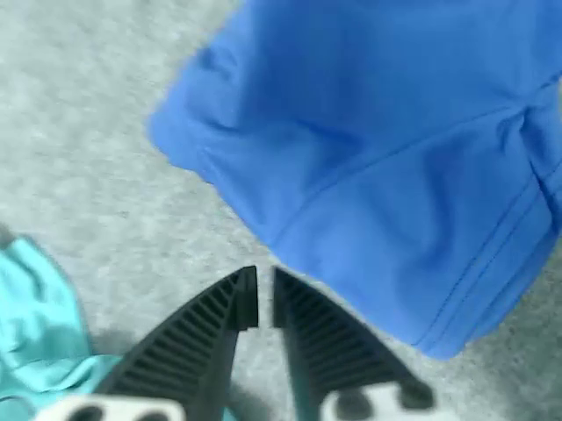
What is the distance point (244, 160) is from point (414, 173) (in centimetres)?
8.9

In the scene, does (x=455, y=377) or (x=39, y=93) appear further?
(x=39, y=93)

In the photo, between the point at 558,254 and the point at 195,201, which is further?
the point at 195,201

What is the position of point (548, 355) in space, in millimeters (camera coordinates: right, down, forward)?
(132, 71, 195)

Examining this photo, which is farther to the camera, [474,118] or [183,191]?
[183,191]

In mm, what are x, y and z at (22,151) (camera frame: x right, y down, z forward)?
(-189, -44, 291)

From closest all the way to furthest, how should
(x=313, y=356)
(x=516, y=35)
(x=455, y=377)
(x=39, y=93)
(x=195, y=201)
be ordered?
1. (x=313, y=356)
2. (x=516, y=35)
3. (x=455, y=377)
4. (x=195, y=201)
5. (x=39, y=93)

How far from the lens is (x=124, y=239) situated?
0.27m

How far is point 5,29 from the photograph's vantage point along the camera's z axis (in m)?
0.29

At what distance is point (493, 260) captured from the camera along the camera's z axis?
19.1 centimetres

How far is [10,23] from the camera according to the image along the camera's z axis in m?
0.28

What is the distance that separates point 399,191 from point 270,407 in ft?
0.51

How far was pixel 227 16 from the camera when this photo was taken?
230 mm

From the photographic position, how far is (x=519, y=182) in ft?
0.63

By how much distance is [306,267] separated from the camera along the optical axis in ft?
0.68

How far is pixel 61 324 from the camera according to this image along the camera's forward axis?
28.9cm

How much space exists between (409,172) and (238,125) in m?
0.09

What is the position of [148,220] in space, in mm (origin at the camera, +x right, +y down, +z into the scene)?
(-87, 6, 263)

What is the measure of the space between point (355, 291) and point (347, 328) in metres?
0.11

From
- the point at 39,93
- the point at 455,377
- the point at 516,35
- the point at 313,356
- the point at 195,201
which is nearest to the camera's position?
the point at 313,356

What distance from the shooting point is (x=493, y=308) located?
0.19 meters

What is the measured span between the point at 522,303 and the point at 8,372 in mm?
345

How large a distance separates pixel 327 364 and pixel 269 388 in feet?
0.58
